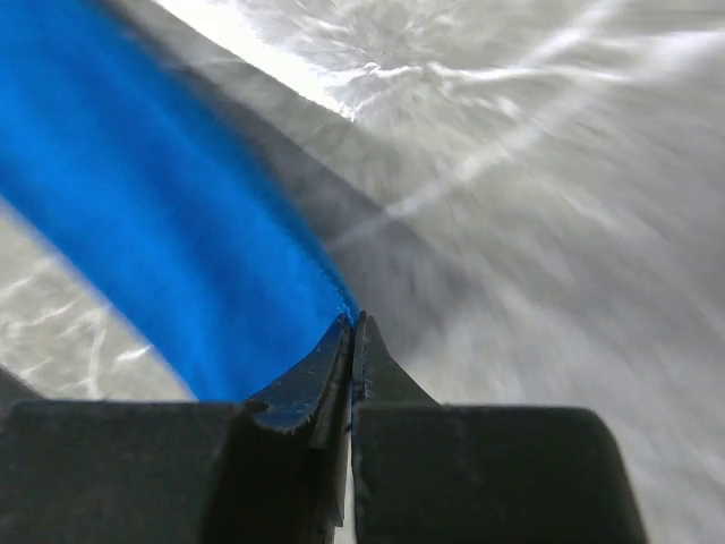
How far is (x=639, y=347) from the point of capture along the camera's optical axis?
194mm

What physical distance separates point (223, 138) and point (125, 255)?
10.0cm

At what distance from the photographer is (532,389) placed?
0.220 m

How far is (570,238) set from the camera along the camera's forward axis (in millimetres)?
181

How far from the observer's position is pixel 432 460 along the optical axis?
31 millimetres

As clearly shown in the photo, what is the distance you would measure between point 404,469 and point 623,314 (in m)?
0.190

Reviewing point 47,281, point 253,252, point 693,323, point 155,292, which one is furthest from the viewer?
point 47,281

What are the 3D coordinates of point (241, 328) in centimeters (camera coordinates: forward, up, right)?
(24.4, -3.2, -7.1)

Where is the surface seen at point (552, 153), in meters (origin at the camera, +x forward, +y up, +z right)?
(0.168, 0.044, 0.069)

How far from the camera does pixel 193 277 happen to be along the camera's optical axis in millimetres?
241

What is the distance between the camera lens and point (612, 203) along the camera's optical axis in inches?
6.70

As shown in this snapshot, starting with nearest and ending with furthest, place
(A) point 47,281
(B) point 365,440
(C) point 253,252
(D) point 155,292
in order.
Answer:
(B) point 365,440 < (C) point 253,252 < (D) point 155,292 < (A) point 47,281

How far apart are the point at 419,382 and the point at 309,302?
0.073m

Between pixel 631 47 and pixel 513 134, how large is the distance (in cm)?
4.5

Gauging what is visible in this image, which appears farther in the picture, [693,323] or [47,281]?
[47,281]

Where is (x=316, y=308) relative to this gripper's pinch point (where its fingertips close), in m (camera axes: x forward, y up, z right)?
(0.074, -0.001, -0.022)

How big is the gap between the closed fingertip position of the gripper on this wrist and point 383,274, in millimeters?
68

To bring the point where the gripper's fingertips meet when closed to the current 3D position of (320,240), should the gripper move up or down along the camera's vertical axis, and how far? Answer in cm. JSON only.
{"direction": "up", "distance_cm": 3.2}

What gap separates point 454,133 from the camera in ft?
0.575

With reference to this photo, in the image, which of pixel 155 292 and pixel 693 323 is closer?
pixel 693 323

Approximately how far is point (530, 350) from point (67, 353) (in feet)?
1.049

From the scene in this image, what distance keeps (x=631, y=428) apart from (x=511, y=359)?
67mm

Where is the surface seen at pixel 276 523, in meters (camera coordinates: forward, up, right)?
(0.050, -0.029, -0.011)

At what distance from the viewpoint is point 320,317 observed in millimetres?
225

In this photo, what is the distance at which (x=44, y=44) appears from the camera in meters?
0.204

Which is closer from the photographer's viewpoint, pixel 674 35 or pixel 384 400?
pixel 384 400

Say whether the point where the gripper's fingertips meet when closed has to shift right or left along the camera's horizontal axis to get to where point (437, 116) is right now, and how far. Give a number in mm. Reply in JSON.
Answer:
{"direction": "right", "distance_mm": 31}
